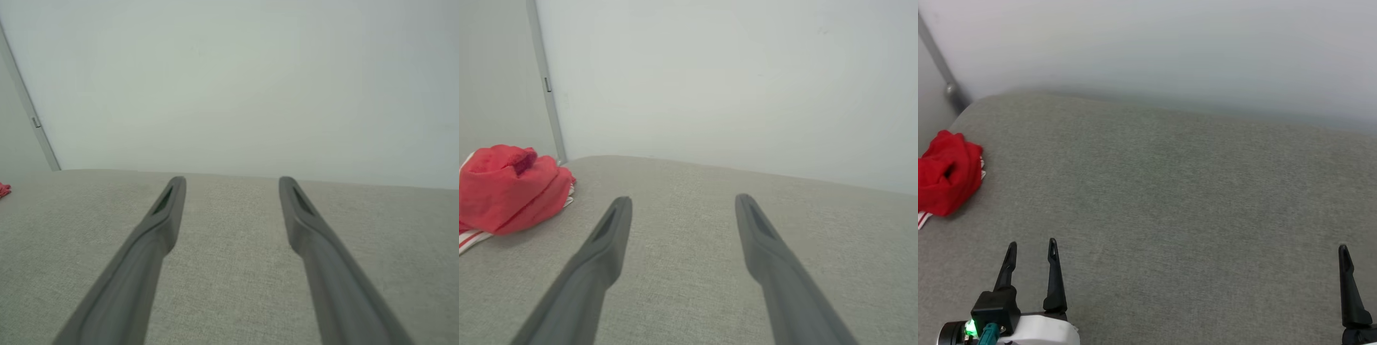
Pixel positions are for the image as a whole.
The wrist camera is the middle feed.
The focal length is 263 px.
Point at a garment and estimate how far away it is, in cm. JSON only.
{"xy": [499, 196], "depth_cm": 25.4}
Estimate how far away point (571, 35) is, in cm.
62.6
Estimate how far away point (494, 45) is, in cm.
52.2
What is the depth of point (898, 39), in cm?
49.8
